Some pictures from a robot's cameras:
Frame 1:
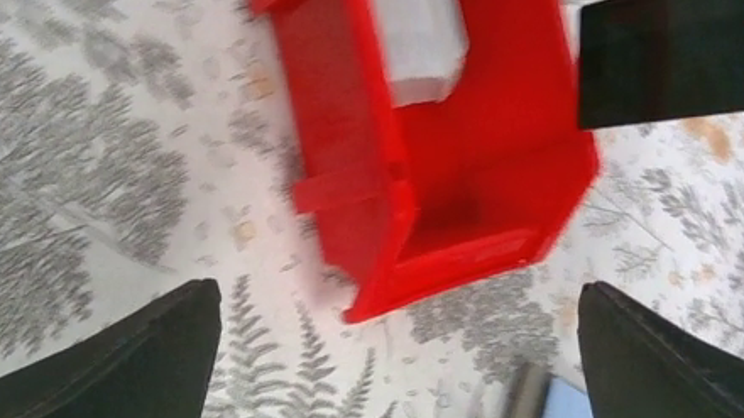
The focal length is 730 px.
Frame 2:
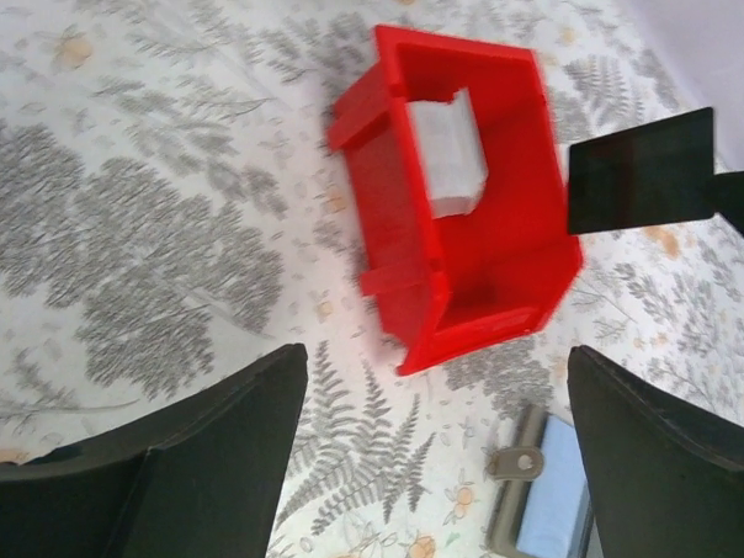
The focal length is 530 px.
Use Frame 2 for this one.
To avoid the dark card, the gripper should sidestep left.
